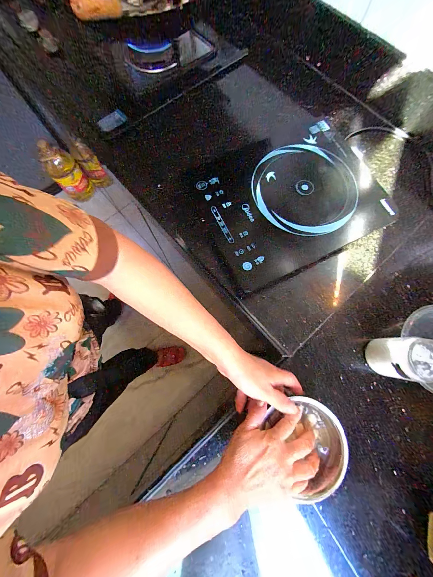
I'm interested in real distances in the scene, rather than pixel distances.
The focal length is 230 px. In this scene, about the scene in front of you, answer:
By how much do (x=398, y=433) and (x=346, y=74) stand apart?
0.75 meters

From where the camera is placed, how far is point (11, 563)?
0.652ft

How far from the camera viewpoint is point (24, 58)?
253 mm

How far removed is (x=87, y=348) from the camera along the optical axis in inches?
13.87

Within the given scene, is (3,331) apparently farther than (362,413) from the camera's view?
No

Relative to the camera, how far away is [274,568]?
0.34m

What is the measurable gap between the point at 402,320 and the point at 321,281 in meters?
0.16

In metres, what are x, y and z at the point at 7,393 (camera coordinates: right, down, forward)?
(-0.172, 0.087, 0.185)

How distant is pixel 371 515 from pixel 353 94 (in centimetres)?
84.5

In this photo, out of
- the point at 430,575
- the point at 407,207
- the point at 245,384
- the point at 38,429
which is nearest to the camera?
the point at 38,429

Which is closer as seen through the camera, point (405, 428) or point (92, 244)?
point (92, 244)

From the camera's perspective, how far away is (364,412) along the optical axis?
0.39m

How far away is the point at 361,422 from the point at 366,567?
18.9 cm

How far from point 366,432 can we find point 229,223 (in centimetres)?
43.8

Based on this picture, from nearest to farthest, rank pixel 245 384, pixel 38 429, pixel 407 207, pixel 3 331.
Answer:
pixel 3 331
pixel 38 429
pixel 245 384
pixel 407 207

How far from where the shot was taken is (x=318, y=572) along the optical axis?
332 mm

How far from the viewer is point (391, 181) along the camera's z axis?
498mm

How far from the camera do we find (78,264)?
0.22 m

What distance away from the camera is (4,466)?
179 mm

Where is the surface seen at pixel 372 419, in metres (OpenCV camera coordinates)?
(0.265, 0.223, 0.382)

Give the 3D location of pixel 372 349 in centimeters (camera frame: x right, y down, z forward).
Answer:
(26.1, 10.3, 37.8)

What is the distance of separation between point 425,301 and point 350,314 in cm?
14.7
